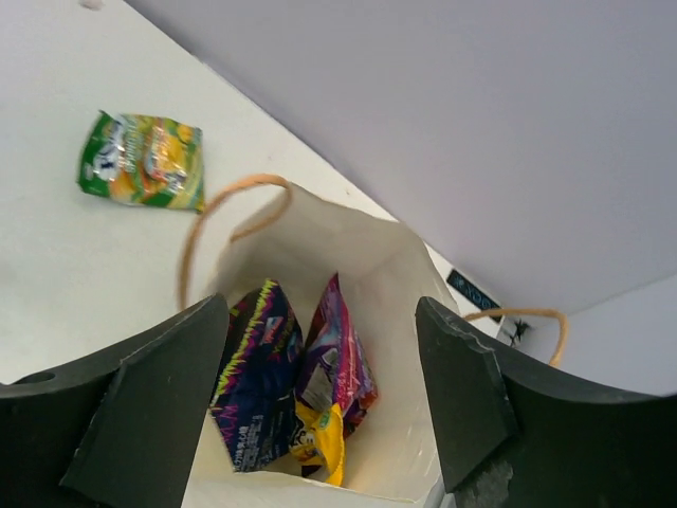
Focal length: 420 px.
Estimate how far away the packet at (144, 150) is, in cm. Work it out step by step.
Actual size ~ 11.3 cm
Opposite edges: (139, 204), (148, 116)
Size in the image = sqrt((148 - 139)**2 + (204 - 116)**2) = 88 px
Distance = focal length * actual size / size in the image = 420 * 11.3 / 88 = 53.9 cm
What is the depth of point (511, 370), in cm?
8.2
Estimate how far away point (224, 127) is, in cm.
64.2
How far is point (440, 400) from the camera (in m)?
0.116
